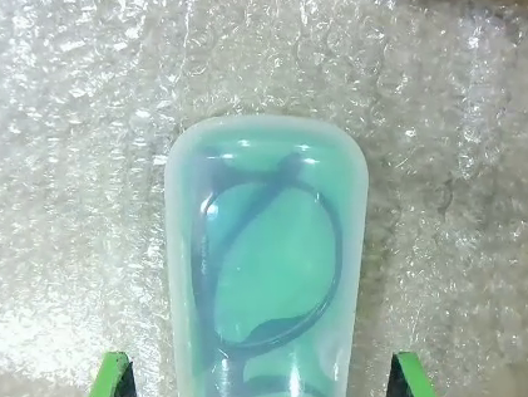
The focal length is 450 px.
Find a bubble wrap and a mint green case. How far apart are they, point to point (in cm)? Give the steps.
Bubble wrap: at (50, 74), depth ≈ 13.7 cm
Mint green case: at (265, 190), depth ≈ 13.5 cm
Offset in the image plane ≈ 8.9 cm
Depth offset = 13.7 - 13.5 = 0.2 cm
Total distance = √(offset in the image plane² + depth offset²) = √(8.9² + 0.2²) = 8.9 cm
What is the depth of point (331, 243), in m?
0.141
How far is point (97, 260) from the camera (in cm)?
15.9
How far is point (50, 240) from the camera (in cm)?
15.6
